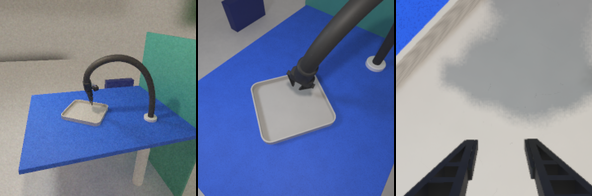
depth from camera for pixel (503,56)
7.6 inches.
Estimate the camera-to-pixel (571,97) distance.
7.0 inches.
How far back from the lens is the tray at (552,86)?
7.2 inches.
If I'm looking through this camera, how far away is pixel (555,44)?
7.2 inches.
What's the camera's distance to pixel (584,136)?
6.9 inches.
